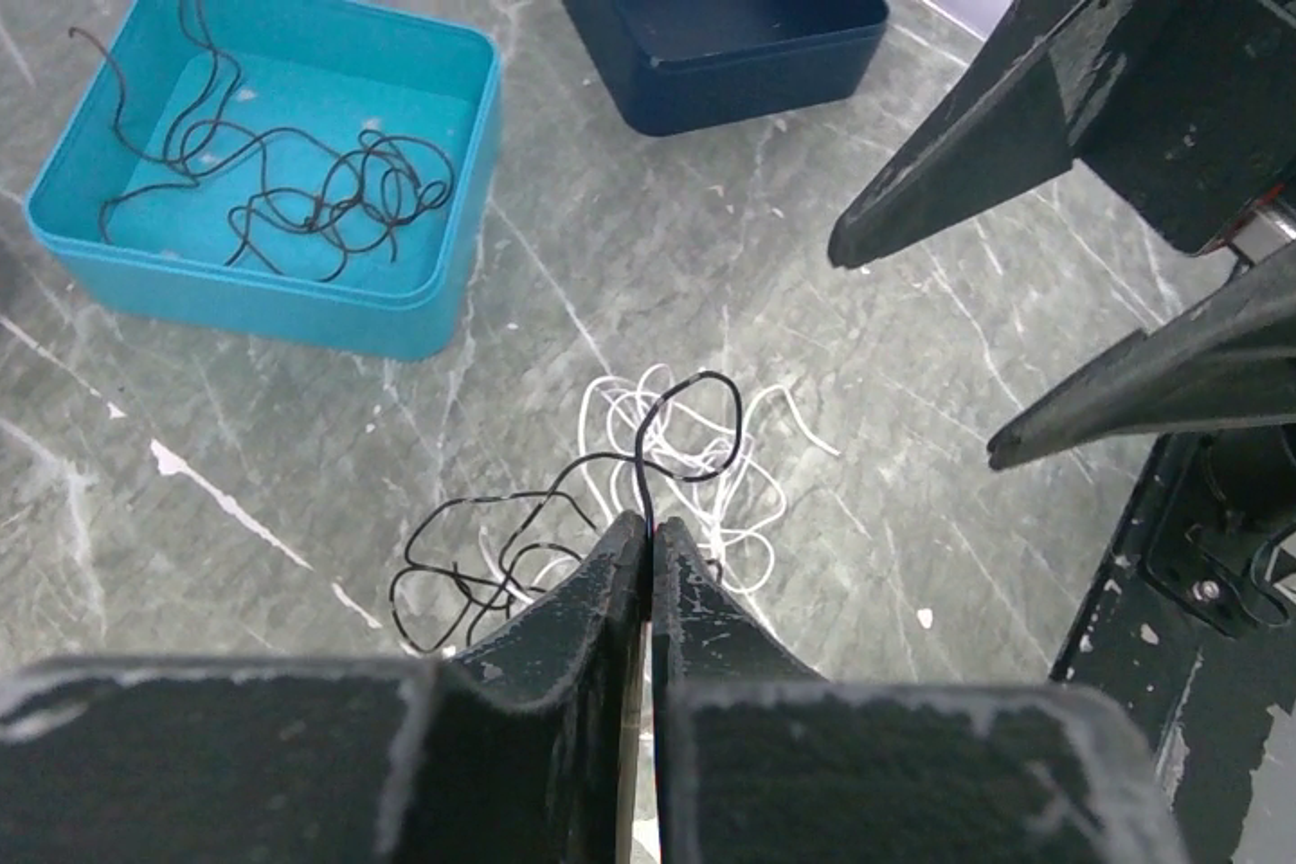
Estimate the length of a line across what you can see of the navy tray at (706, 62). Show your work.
Actual size ≈ 18.1 cm
Opposite edges: (598, 67), (866, 67)
Size in the image = 866 - 598 = 268 px
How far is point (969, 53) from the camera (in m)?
0.600
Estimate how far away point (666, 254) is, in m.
0.470
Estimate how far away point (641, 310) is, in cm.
45.2
